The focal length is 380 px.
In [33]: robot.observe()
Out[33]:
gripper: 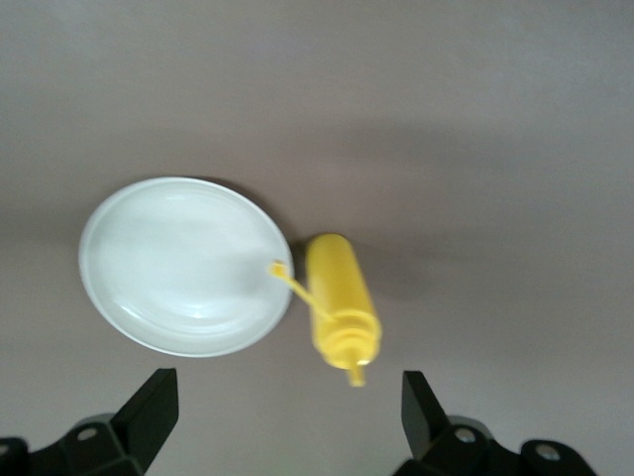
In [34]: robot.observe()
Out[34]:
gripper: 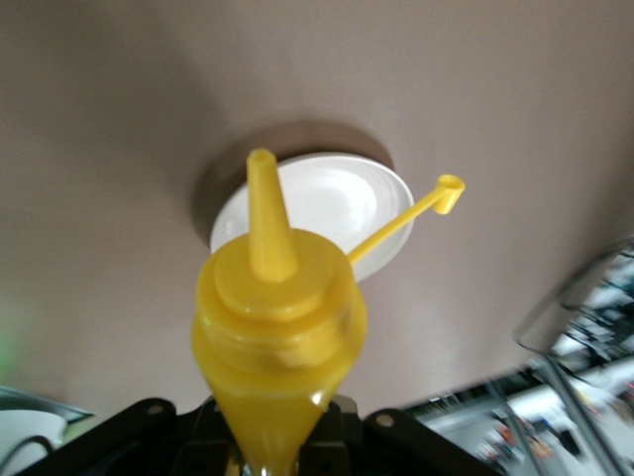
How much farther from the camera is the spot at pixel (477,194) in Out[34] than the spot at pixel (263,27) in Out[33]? 4.6 in.
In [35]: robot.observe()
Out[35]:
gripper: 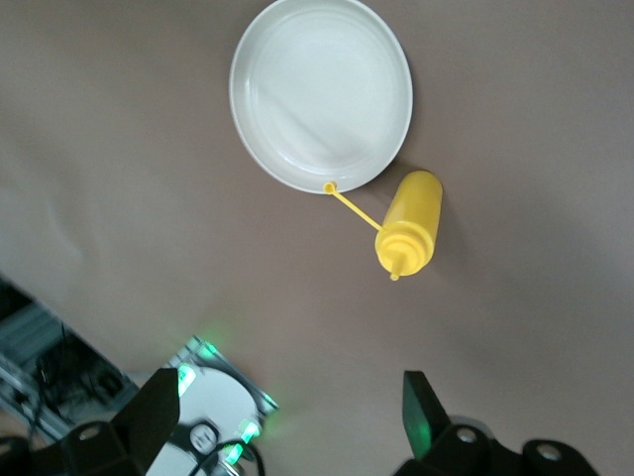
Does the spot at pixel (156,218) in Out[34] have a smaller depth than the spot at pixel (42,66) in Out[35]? Yes.
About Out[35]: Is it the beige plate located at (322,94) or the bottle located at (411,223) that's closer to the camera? The bottle.
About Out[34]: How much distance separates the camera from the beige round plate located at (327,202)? 14.6 in.
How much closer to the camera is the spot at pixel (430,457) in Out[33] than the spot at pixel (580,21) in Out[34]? 7.9 in.
